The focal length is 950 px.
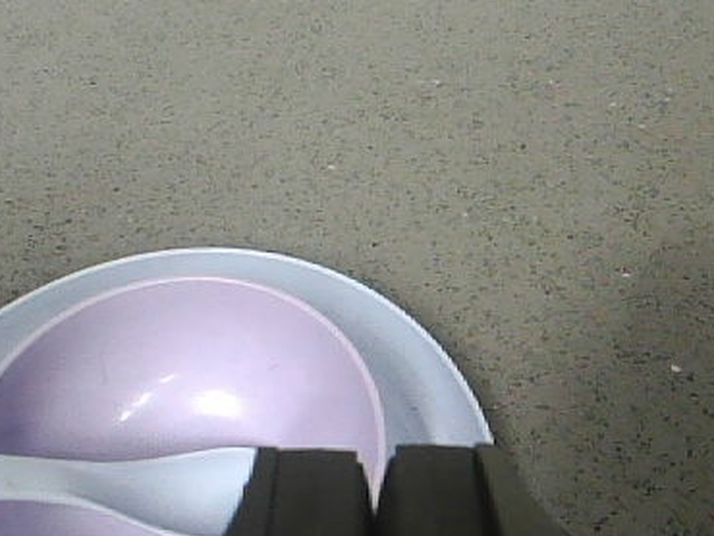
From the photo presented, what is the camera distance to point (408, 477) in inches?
4.18

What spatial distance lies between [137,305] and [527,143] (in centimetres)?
21.9

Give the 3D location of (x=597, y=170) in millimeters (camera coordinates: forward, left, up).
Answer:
(455, -114, 46)

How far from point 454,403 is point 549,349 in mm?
64

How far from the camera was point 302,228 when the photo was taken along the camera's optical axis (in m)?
0.436

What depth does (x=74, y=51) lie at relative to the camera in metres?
0.523

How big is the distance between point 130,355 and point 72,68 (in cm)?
22.9

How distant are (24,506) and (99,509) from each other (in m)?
0.023

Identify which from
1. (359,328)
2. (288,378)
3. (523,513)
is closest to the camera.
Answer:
(523,513)

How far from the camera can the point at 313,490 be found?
3.97 inches

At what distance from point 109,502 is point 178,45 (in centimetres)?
29.3

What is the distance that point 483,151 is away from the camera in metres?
0.465

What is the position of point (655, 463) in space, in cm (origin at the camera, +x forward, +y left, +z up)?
(35.7, -11.1, -7.3)

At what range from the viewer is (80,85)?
1.653 feet

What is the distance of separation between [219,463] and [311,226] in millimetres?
133

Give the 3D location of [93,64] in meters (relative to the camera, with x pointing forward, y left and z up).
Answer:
(0.515, 0.140, 0.109)

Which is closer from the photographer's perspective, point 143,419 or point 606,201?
point 143,419

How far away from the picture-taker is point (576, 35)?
1.710 ft

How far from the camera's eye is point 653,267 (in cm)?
41.6

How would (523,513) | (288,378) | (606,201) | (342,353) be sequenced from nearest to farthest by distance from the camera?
(523,513)
(342,353)
(288,378)
(606,201)

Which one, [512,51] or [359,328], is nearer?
[359,328]

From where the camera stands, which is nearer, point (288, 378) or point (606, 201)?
point (288, 378)

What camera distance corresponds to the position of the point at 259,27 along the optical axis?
0.533 m
